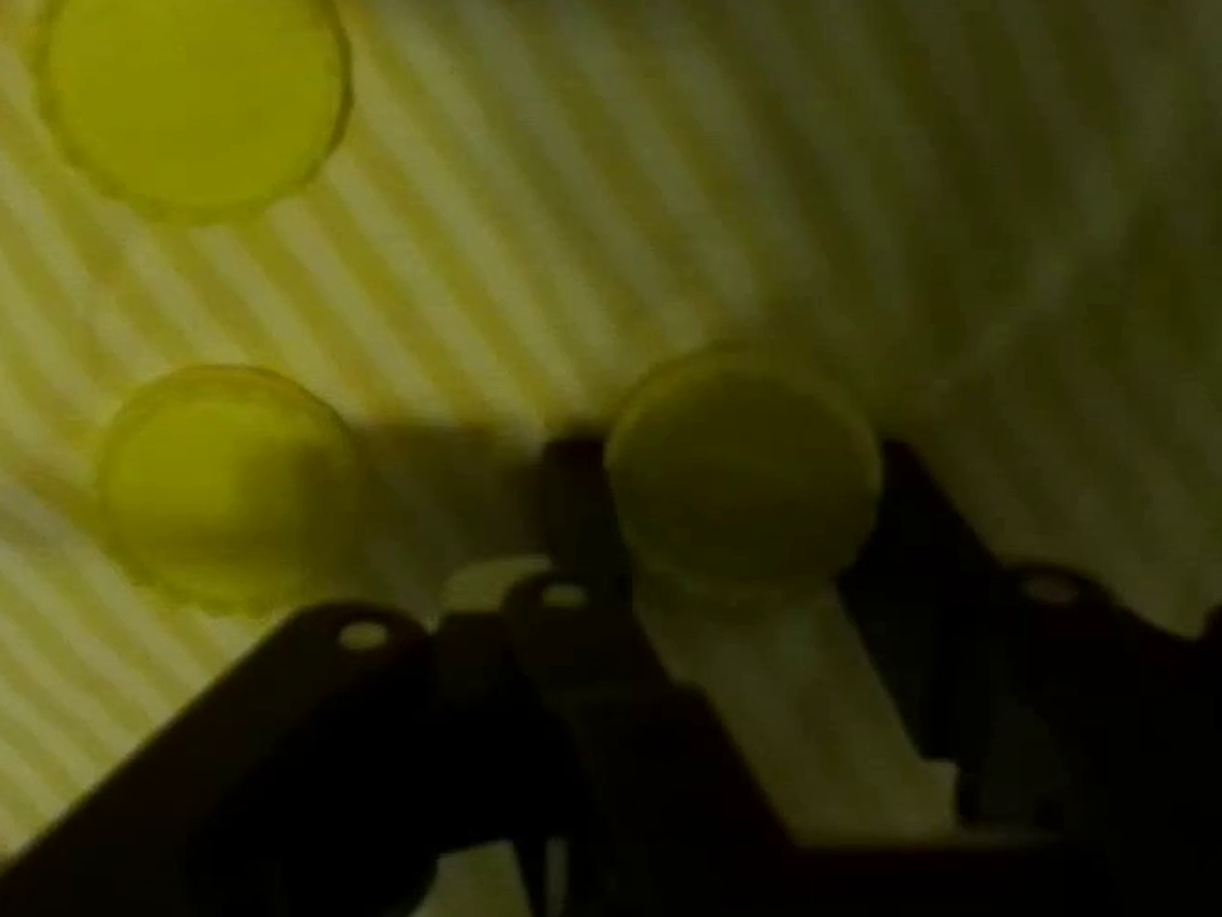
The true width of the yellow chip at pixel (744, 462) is 1.3in.
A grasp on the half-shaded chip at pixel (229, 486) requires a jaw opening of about 1.3in.
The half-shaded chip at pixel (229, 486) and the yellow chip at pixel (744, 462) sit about 2.4in from each other.
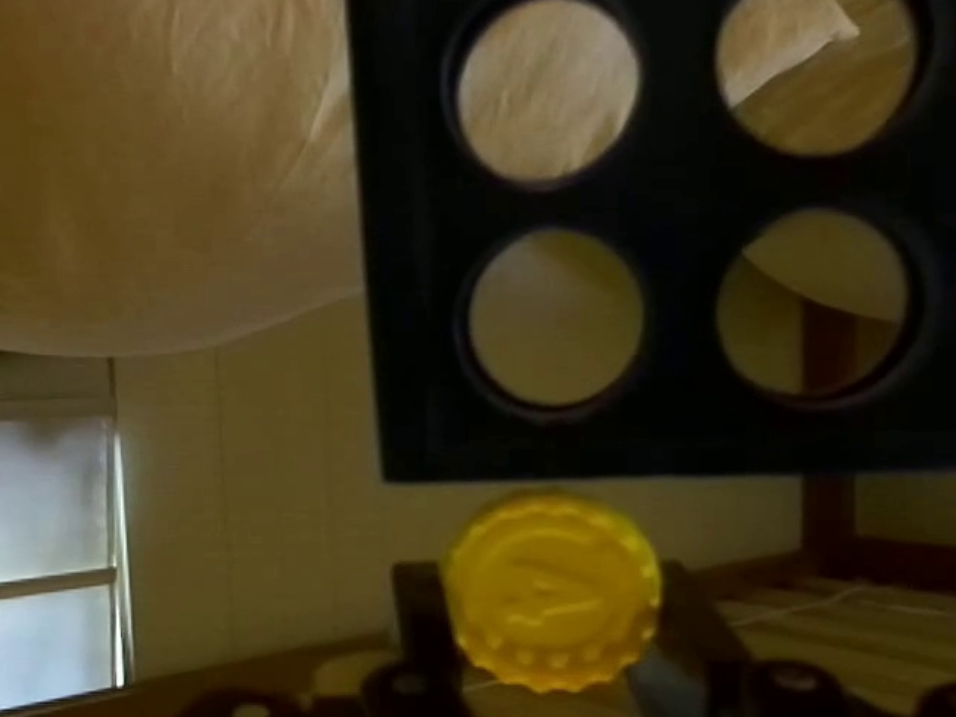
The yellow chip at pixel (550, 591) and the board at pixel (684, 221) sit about 2.1in from each other.
